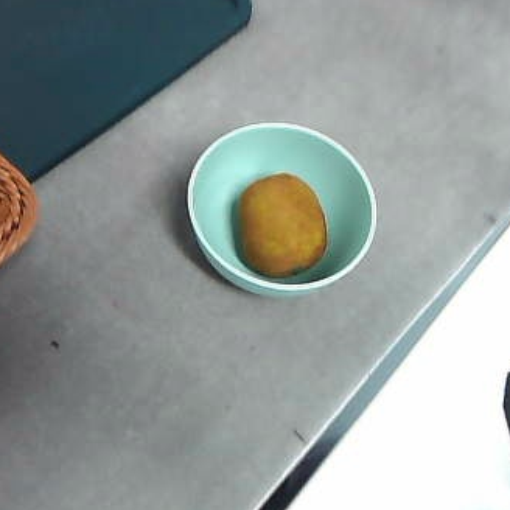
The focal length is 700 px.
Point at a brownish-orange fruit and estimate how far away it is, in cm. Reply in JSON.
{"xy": [282, 218], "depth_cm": 44.3}
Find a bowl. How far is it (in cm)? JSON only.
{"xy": [251, 153], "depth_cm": 47.8}
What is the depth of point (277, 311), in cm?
46.4
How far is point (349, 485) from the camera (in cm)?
41.8
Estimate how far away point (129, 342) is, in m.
0.44
